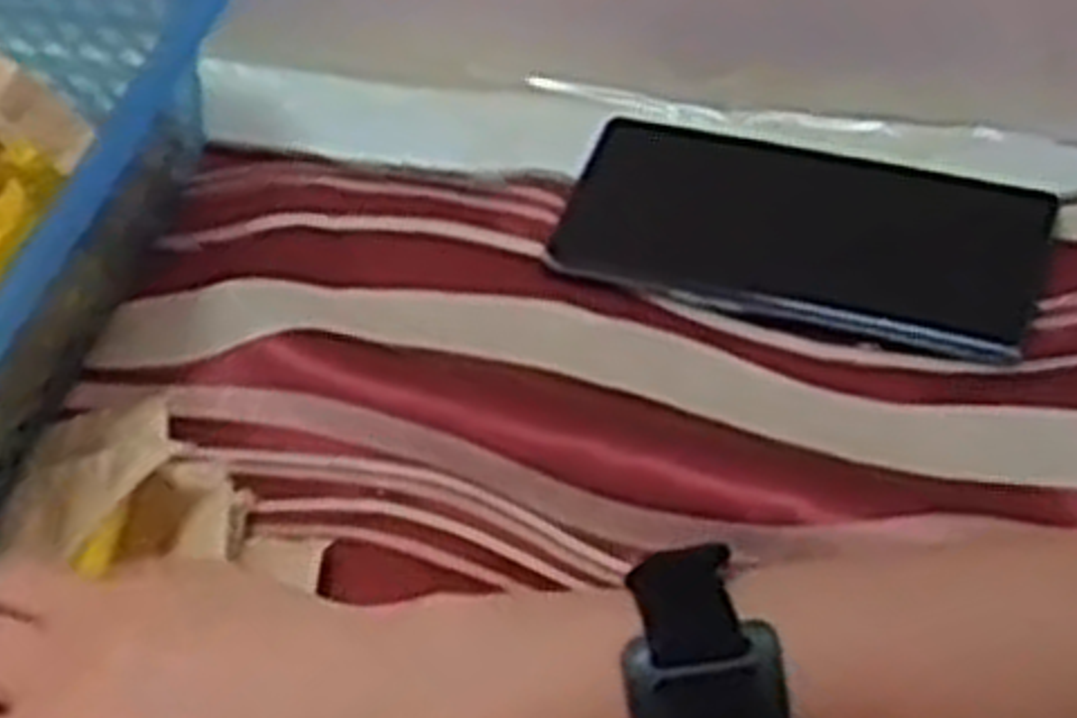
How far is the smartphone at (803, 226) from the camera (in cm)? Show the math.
Edge pixels: (568, 197), (1047, 284)
Actual size parallel to the image plane ≈ 15.9 cm
Apparent size = √((1047 - 568)² + (284 - 197)²) = 487 px
Focal length ≈ 1760 px
Depth = focal length · actual size / apparent size = 1760 · 15.9 / 487 = 57.5 cm
